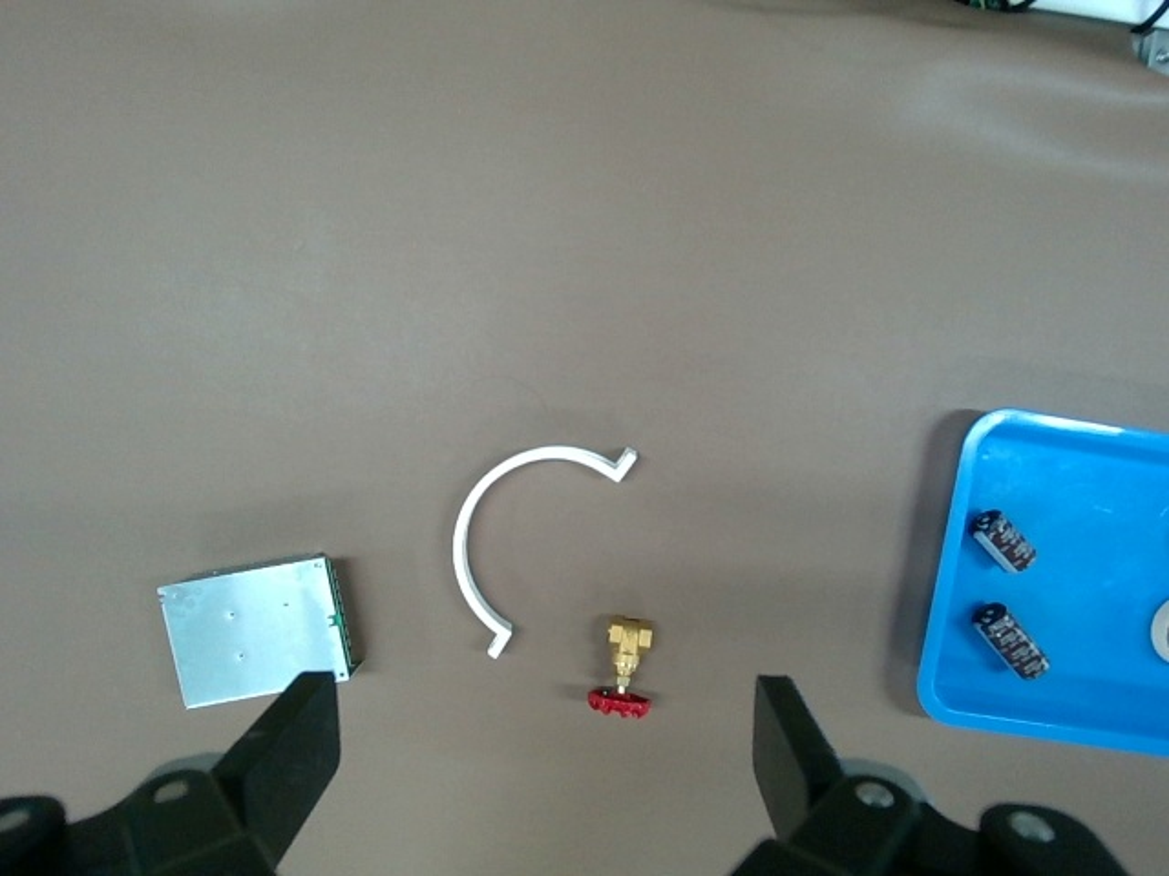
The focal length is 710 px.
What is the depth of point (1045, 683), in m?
0.60
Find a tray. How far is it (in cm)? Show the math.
Pixel: (1082, 488)
Edge pixels: (1040, 736), (1085, 421)
Apparent span = sqrt((1085 - 1040)^2 + (736 - 421)^2) = 318 px
Physical span ≈ 25.8 cm
Distance = focal length * physical span / apparent span = 710 * 25.8 / 318 = 57.6 cm
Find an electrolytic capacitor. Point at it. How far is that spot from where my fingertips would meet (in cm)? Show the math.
Where the fingertips would meet: pixel (545, 713), depth ≈ 16.4 cm
Electrolytic capacitor: pixel (992, 619), depth ≈ 57.2 cm
Forward = object depth - fingertip depth = 57.2 - 16.4 = 40.8 cm
Right of the fingertips ≈ 33.8 cm
Down from the fingertips ≈ 7.9 cm
Distance = sqrt(forward^2 + right^2 + down^2) = sqrt(40.8^2 + 33.8^2 + 7.9^2) = 53.6 cm
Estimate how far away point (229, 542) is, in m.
0.57
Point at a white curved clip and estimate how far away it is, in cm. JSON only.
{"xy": [545, 455], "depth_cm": 55.3}
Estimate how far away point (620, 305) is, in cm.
57.2
